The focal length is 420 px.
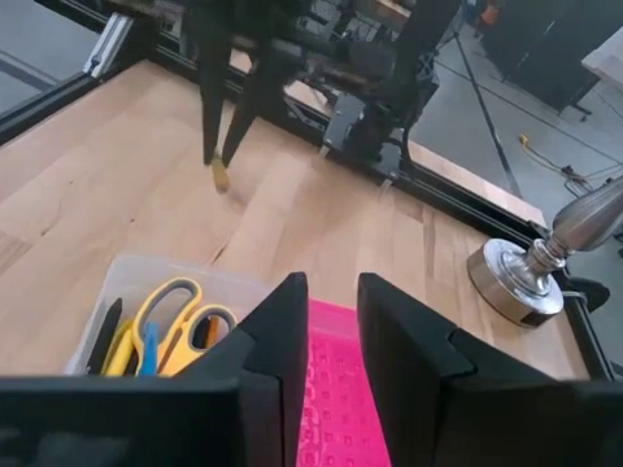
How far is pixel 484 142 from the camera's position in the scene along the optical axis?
3.637m

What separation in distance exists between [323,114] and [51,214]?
0.445 meters

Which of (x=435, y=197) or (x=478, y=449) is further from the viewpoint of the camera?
(x=435, y=197)

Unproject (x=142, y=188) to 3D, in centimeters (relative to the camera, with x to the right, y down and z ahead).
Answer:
(-17.4, -4.6, 42.4)

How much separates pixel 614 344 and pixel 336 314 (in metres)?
2.698

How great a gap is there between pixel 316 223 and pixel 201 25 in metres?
0.302

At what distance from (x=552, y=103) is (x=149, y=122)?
210.80 inches

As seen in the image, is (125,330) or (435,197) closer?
(125,330)

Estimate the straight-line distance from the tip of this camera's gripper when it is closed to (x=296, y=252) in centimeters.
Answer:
35.2

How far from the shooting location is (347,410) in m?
0.353

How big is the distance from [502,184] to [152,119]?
10.258 ft

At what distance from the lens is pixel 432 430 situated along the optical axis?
0.066 m

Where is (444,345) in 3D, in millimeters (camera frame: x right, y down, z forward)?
(22, 19, 71)

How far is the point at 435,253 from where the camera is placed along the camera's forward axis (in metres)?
0.581

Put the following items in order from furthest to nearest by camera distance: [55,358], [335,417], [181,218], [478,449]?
[181,218]
[335,417]
[55,358]
[478,449]

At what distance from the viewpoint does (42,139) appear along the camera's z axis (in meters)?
0.409

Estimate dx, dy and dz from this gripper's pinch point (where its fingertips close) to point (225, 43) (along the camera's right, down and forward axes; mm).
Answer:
(-55, -128, 130)

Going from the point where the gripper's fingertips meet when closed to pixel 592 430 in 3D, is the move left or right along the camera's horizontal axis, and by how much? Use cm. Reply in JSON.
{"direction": "right", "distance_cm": 1.9}

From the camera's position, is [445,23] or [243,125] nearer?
[243,125]

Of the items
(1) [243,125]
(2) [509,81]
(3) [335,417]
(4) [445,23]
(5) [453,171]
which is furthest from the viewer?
(2) [509,81]

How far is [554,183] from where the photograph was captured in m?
3.680

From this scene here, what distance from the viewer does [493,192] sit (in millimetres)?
791

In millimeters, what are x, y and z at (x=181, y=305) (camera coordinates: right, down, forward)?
(-103, 57, 328)

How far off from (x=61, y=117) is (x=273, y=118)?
11.32 inches

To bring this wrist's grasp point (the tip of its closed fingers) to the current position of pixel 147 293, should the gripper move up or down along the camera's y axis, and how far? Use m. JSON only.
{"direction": "down", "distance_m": 0.031}

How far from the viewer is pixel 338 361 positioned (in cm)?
38.2

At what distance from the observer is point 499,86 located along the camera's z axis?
482.8cm
